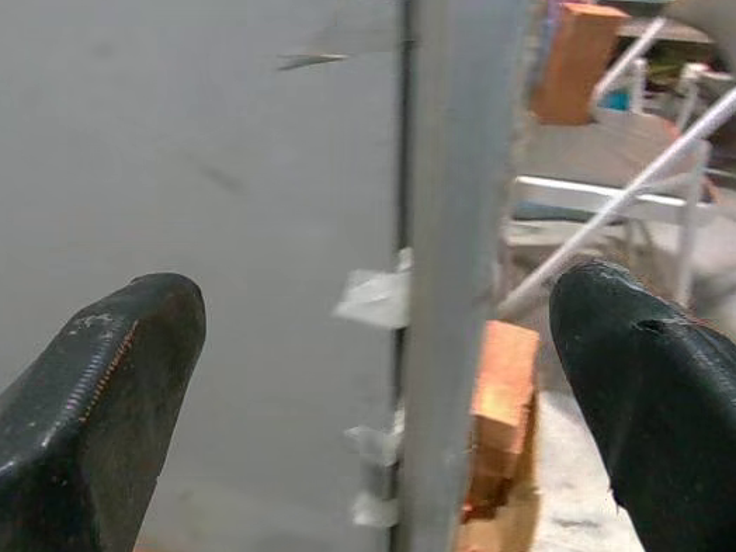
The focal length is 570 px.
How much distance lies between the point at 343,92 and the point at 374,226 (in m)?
0.07

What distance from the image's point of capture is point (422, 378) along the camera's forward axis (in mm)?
336

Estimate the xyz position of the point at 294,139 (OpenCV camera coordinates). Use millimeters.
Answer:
(-34, -62, 260)

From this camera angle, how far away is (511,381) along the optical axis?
2.938 feet

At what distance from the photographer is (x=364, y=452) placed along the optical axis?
1.285 feet

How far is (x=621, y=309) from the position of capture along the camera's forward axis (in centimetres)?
8.4

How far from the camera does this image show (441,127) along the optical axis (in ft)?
0.78

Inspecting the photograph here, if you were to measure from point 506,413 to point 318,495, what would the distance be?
0.47 metres

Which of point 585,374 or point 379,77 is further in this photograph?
point 379,77

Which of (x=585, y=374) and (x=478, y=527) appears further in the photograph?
(x=478, y=527)

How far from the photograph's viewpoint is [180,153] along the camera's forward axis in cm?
28.4

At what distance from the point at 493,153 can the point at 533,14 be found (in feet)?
0.18

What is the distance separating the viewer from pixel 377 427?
0.37m

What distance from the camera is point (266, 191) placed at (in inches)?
11.11

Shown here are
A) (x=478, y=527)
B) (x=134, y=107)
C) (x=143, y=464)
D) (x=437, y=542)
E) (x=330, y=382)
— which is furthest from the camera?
(x=478, y=527)

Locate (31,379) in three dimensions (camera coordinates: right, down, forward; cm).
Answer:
(-3.9, 1.2, 6.3)

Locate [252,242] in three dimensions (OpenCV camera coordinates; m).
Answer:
(-0.063, -0.018, 0.305)

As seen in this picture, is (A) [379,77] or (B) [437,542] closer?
(A) [379,77]

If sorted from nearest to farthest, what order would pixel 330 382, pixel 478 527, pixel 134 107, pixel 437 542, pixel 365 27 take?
pixel 365 27
pixel 134 107
pixel 330 382
pixel 437 542
pixel 478 527

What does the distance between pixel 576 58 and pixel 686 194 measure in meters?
0.34

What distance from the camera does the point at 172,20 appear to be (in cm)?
24.2

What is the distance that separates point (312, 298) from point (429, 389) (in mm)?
90

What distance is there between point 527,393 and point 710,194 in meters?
0.46
